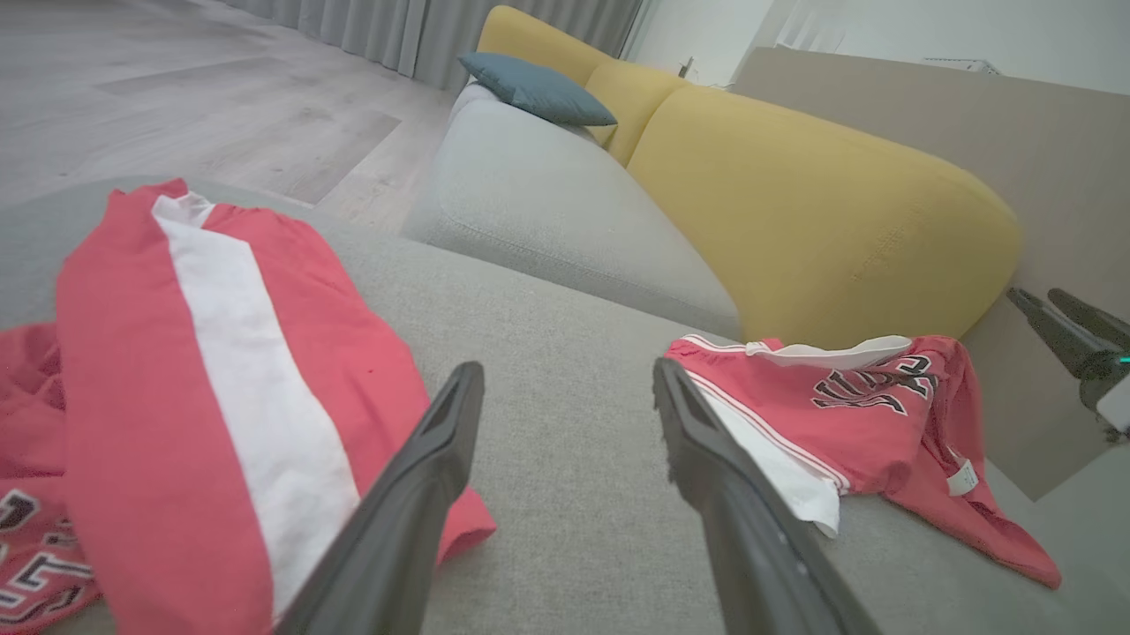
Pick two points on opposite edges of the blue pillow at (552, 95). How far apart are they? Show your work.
True span ≈ 64.7 cm
Edge pixels: (460, 57), (616, 122)
Apparent span = √((616 - 460)² + (122 - 57)²) = 169 px
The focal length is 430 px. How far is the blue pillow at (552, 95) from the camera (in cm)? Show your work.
Distance from the camera = focal length · true span / apparent span = 430 · 64.7 / 169 = 164.6 cm
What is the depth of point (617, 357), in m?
0.35
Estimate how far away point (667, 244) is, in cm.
81.7
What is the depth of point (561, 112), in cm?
156.2
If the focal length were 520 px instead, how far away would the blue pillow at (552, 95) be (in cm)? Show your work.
Distance from the camera = focal length · true span / apparent span = 520 · 64.7 / 169 = 199.1 cm
